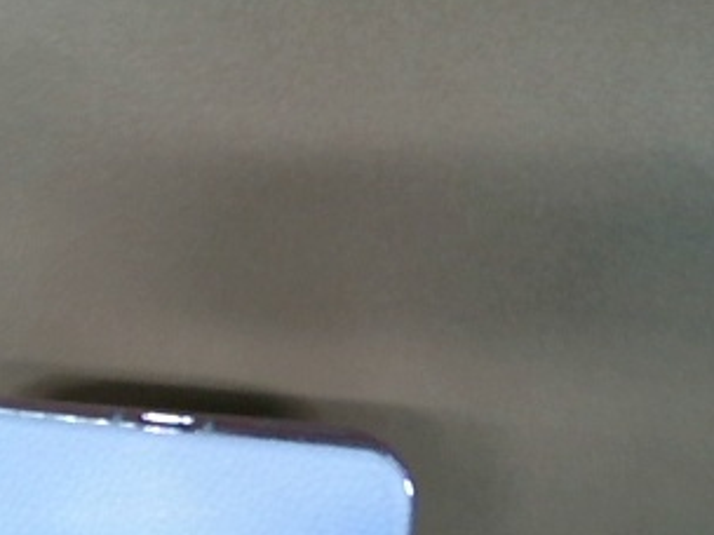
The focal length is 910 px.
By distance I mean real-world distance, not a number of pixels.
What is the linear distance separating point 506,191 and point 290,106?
3.9 centimetres

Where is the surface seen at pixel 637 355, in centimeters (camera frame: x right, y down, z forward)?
(4.8, 1.5, 16.7)

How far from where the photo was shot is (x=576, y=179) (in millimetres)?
160

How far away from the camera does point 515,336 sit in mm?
164

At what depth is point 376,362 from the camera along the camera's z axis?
0.533 ft

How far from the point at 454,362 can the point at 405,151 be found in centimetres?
3.8

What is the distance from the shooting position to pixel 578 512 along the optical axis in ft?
0.562

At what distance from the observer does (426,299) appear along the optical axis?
0.529 ft

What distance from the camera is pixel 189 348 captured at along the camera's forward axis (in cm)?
15.9

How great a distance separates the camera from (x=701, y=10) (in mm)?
157

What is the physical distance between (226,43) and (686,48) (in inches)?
2.97

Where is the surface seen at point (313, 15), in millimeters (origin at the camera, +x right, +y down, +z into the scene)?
(-7, -42, 151)

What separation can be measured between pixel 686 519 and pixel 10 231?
13.2 cm

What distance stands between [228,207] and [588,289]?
6.3cm

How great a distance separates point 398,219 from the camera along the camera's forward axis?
0.519 ft

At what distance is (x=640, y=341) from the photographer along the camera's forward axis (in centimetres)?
16.6

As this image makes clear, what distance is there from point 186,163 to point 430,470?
0.070 m

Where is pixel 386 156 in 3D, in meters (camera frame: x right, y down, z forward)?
(0.004, -0.019, 0.156)
